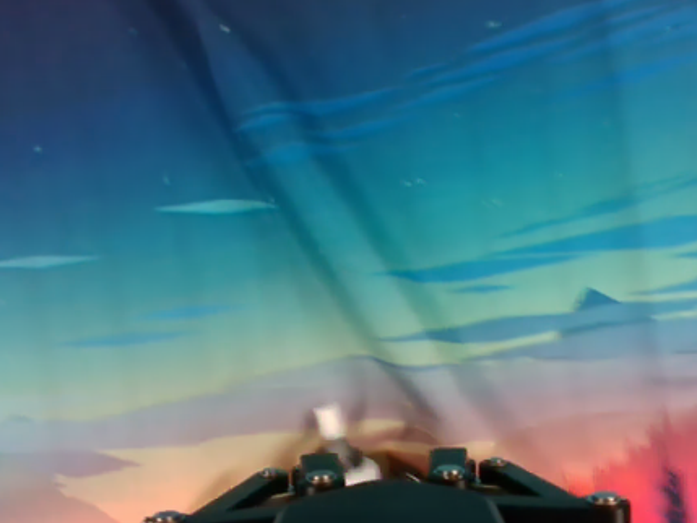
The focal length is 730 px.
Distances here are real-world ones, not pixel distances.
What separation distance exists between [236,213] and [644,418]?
0.820 ft

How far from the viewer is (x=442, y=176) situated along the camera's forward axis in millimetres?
392

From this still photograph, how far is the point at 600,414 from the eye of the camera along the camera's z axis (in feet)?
1.310

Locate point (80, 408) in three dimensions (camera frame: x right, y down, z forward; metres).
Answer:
(-0.142, 0.078, 0.399)

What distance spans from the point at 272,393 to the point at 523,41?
231mm

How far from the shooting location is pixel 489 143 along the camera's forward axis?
391mm

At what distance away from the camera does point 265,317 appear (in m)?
0.396

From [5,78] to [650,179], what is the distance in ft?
1.123

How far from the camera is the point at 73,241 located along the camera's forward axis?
0.394 metres

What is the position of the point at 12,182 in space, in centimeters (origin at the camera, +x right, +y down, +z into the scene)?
(-17.3, -4.1, 39.2)

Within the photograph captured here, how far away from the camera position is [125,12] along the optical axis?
386 millimetres

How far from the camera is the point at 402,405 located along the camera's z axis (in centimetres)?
39.8

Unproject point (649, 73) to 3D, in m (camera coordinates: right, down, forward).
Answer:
(0.161, -0.101, 0.387)

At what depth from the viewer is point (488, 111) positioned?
0.390 meters

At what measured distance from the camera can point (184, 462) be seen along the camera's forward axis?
1.313 ft

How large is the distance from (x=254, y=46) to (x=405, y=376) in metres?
0.192

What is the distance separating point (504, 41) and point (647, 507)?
0.268m

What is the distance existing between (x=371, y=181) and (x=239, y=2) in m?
0.114
